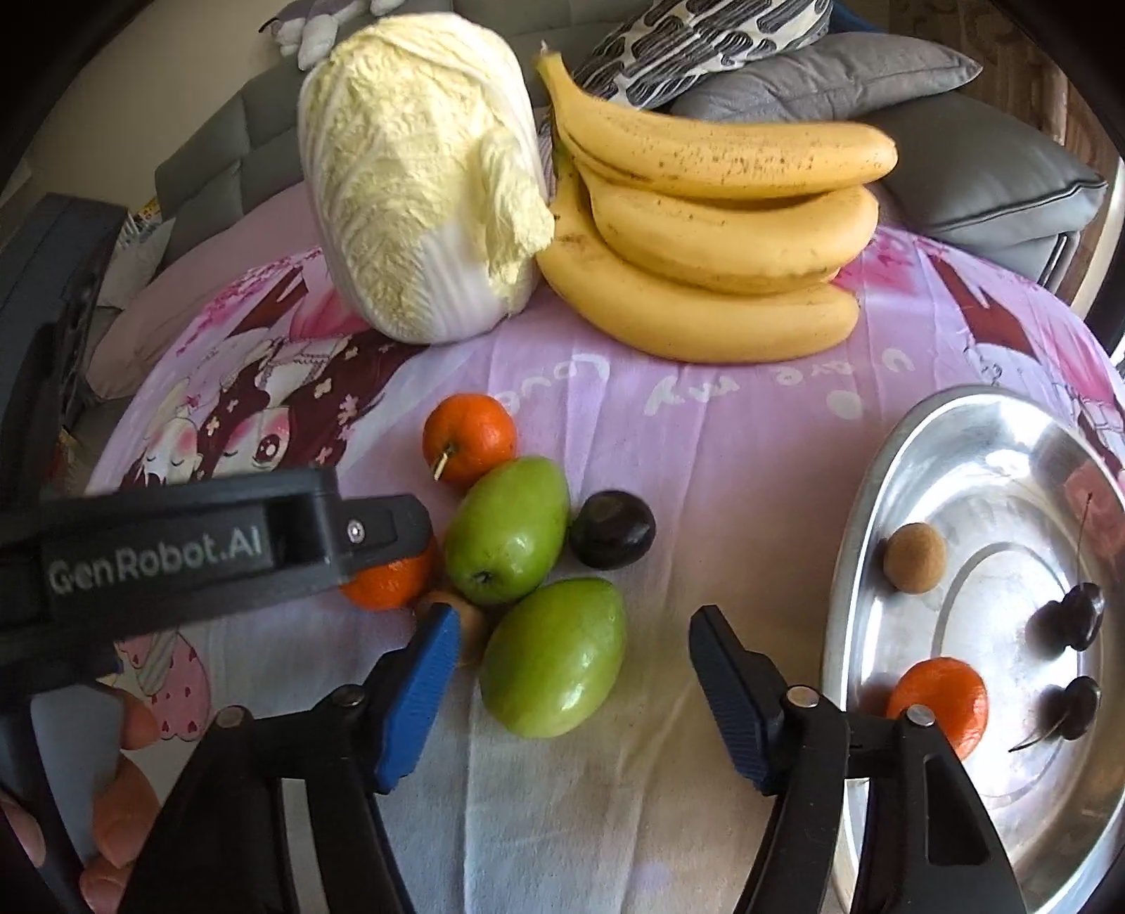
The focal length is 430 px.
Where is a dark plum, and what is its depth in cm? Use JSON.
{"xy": [612, 529], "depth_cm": 13.6}
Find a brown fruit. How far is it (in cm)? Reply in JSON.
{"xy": [915, 560], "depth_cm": 10.9}
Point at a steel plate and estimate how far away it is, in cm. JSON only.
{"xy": [865, 535], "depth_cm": 10.5}
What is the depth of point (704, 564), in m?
0.142
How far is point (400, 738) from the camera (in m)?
0.066
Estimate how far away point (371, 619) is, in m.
0.151
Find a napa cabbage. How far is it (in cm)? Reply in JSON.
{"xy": [422, 169], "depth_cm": 11.5}
